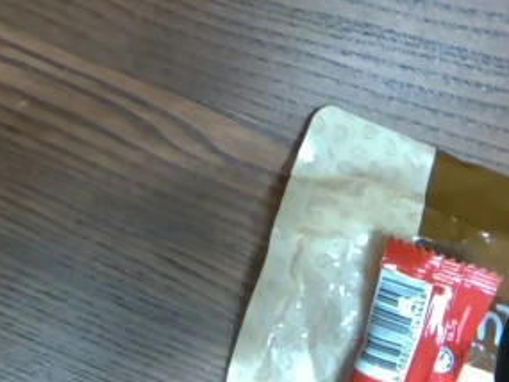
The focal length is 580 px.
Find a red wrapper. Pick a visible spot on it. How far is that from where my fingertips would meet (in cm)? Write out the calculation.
Where the fingertips would meet: pixel (179, 338), depth ≈ 9.5 cm
Red wrapper: pixel (434, 293), depth ≈ 17.1 cm
Forward = object depth − fingertip depth = 17.1 − 9.5 = 7.6 cm
Right of the fingertips ≈ 7.5 cm
Down from the fingertips ≈ 1.4 cm
Total distance = √(forward² + right² + down²) = √(7.6² + 7.5² + 1.4²) = 10.8 cm
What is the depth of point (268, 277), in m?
0.198
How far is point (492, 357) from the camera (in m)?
0.088
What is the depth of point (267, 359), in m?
0.200
